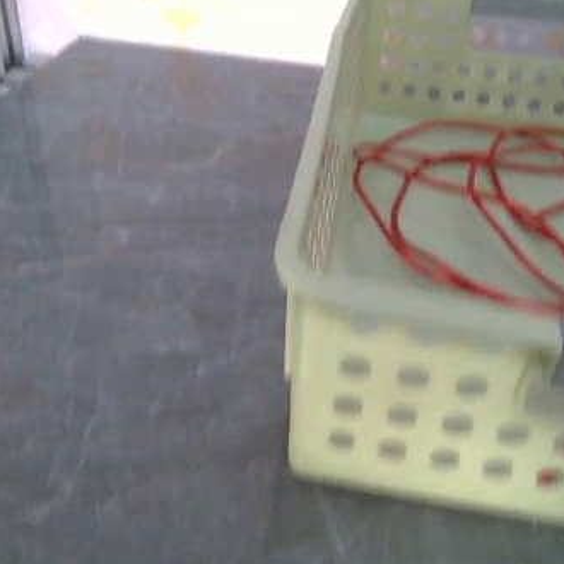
the pale yellow basket seen at (x=434, y=395) fingertip range:
8 centimeters.
